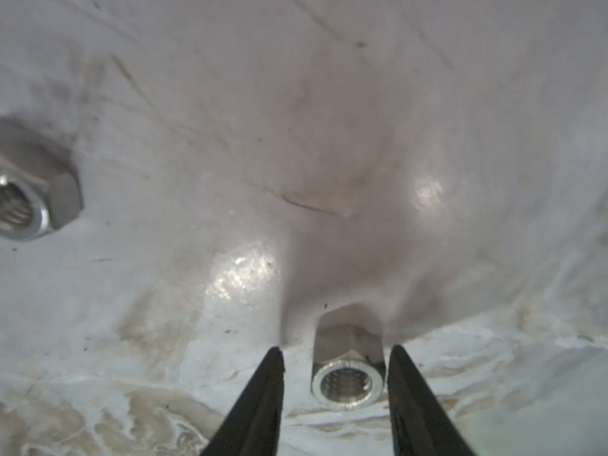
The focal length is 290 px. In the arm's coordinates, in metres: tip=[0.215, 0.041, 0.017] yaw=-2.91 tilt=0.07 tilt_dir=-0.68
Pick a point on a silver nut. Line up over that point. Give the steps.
Silver nut: pixel (347, 381)
Going straight down, the gripper lands at: (334, 363)
Offset right in the image ≈ 0.005 m
Offset up in the image ≈ -0.005 m
Image right, in the arm's axes = (cos(yaw), sin(yaw)) = (cos(-2.91), sin(-2.91)) = (-0.973, -0.230)
Image up, in the arm's axes = (-sin(yaw), cos(yaw)) = (0.230, -0.973)
Move = offset right · image right + offset up · image up = 0.005 · (-0.973, -0.230) + (-0.005) · (0.230, -0.973) = (-0.006, 0.004) m
New position = tip + move = (0.215, 0.041) + (-0.006, 0.004) = (0.209, 0.045) m
Distance to move = √((-0.006)² + 0.004²) = 0.007 m
Already lined up (within 0.02 m)? 0.007 < 0.02, so yes
